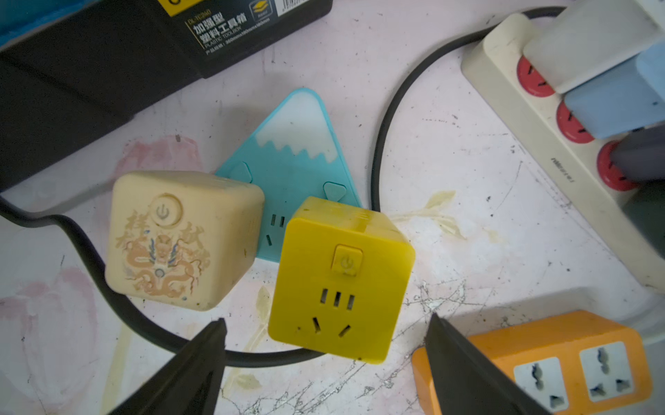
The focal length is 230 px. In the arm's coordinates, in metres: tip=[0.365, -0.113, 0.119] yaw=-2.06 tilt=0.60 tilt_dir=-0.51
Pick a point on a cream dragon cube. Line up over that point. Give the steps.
Cream dragon cube: at (180, 240)
Spot straight below the gripper: (327, 321)
Error right in the image ≈ -0.067 m
Error up in the image ≈ 0.035 m
Image right, in the arm's axes = (cos(yaw), sin(yaw)) = (cos(-2.06), sin(-2.06)) = (-0.470, -0.883)
Image up, in the arm's axes = (-sin(yaw), cos(yaw)) = (0.883, -0.470)
Move = error right × image right + error up × image up = -0.067 × (-0.470, -0.883) + 0.035 × (0.883, -0.470) = (0.062, 0.043) m
New position = tip + move = (0.365, -0.113) + (0.062, 0.043) = (0.427, -0.070) m
Distance to move = √(0.062² + 0.043²) = 0.075 m
Lined up before moving (within 0.02 m)? 0.075 ≥ 0.02, so no
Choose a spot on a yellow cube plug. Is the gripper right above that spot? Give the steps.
Yellow cube plug: at (341, 280)
Spot straight below the gripper: (327, 321)
Error right in the image ≈ 0.006 m
Error up in the image ≈ 0.018 m
Image right, in the arm's axes = (cos(yaw), sin(yaw)) = (cos(-2.06), sin(-2.06)) = (-0.470, -0.883)
Image up, in the arm's axes = (-sin(yaw), cos(yaw)) = (0.883, -0.470)
Move = error right × image right + error up × image up = 0.006 × (-0.470, -0.883) + 0.018 × (0.883, -0.470) = (0.013, -0.014) m
New position = tip + move = (0.365, -0.113) + (0.013, -0.014) = (0.378, -0.127) m
Distance to move = √(0.013² + (-0.014)²) = 0.019 m
Lined up (within 0.02 m)? 0.019 < 0.02, so yes
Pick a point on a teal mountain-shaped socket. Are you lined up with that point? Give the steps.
Teal mountain-shaped socket: at (298, 143)
Spot straight below the gripper: (327, 321)
Error right in the image ≈ -0.019 m
Error up in the image ≈ 0.095 m
Image right, in the arm's axes = (cos(yaw), sin(yaw)) = (cos(-2.06), sin(-2.06)) = (-0.470, -0.883)
Image up, in the arm's axes = (-sin(yaw), cos(yaw)) = (0.883, -0.470)
Move = error right × image right + error up × image up = -0.019 × (-0.470, -0.883) + 0.095 × (0.883, -0.470) = (0.093, -0.028) m
New position = tip + move = (0.365, -0.113) + (0.093, -0.028) = (0.458, -0.141) m
Distance to move = √(0.093² + (-0.028)²) = 0.097 m
Lined up (within 0.02 m)? 0.097 ≥ 0.02, so no
